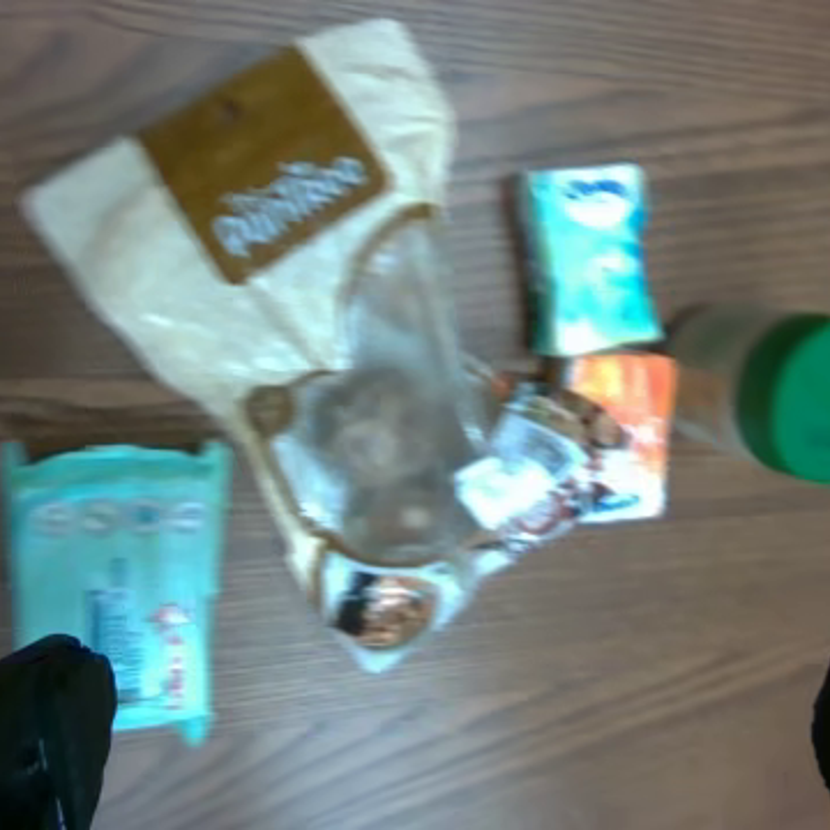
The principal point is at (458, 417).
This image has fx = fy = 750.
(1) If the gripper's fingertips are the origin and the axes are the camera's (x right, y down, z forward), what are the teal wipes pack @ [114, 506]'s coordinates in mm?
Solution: [-125, -1, 178]
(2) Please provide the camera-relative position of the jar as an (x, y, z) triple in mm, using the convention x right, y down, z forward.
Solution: [125, -6, 281]
